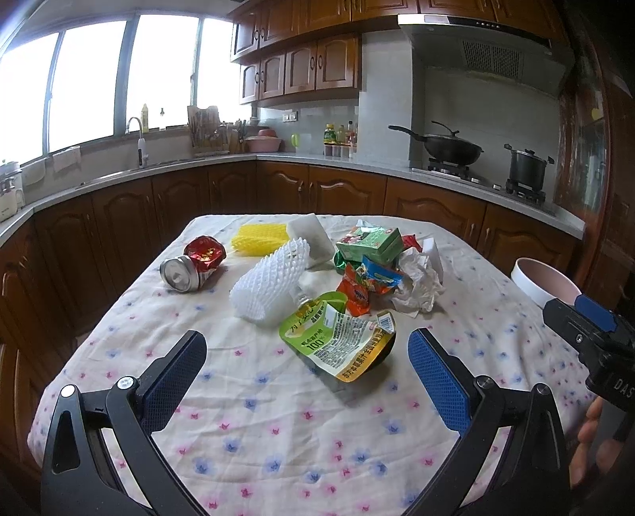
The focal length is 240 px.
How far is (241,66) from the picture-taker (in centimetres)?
165.9

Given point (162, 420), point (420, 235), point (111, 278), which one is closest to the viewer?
point (162, 420)

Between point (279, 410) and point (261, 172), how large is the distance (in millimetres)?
1530

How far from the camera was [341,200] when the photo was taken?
1190 mm

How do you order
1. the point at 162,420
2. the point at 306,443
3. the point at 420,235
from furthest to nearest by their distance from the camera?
the point at 420,235
the point at 306,443
the point at 162,420

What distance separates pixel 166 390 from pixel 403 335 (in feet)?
0.788

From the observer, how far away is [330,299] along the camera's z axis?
0.906ft

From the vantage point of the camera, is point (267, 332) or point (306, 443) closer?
point (306, 443)

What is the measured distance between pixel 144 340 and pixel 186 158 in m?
1.715

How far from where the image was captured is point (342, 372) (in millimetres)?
174

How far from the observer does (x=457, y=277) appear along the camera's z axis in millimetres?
361

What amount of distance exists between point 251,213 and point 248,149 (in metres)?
0.684

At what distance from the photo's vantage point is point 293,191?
1381mm

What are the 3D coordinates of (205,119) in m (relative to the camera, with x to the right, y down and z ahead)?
(-0.715, -1.013, 1.442)

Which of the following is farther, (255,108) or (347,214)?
(255,108)

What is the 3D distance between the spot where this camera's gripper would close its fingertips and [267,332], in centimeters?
13.0

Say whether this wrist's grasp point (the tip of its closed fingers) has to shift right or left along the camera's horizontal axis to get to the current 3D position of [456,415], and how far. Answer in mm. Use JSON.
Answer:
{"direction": "right", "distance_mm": 51}

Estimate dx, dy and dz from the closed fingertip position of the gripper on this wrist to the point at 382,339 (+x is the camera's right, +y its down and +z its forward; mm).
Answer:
(63, 29, 53)

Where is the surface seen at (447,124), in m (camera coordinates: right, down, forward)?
(0.855, -0.818, 1.123)

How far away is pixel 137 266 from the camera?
1.103 m

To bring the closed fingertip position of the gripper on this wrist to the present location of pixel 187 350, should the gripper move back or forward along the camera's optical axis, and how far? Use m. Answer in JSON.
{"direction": "back", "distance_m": 0.043}

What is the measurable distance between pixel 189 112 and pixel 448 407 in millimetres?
1967

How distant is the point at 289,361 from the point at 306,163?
48.07 inches

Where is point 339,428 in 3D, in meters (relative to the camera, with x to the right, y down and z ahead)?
(0.026, 0.127, 0.153)

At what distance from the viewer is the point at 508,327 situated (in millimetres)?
236

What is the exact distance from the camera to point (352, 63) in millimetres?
1085

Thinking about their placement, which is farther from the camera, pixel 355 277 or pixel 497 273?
pixel 497 273
